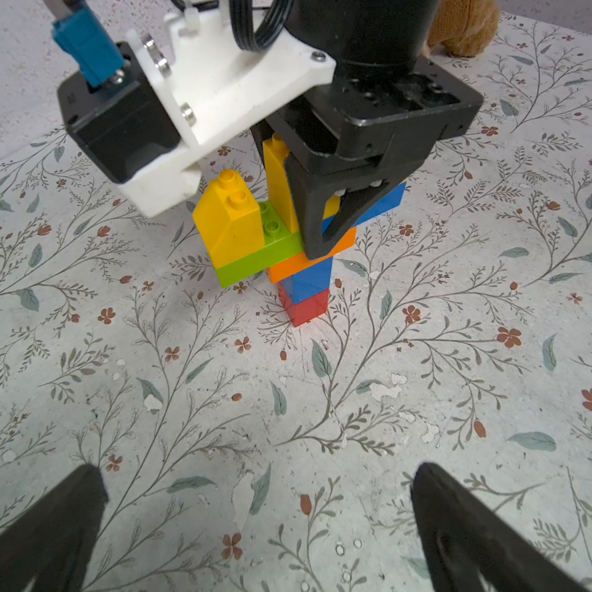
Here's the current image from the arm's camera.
Would the claim 'the yellow brick at (228, 218) sits to the left of the brown plush from the camera's view' be accurate? -> yes
To have a horizontal scan of the image reach the brown plush only after the yellow brick at (228, 218), should it begin at the right or left edge? -> left
If the two were slid sideways, each keeping its distance from the camera, until they overlapped in the picture, which of the brown plush or the yellow brick at (228, 218) would be partly hidden? -> the brown plush
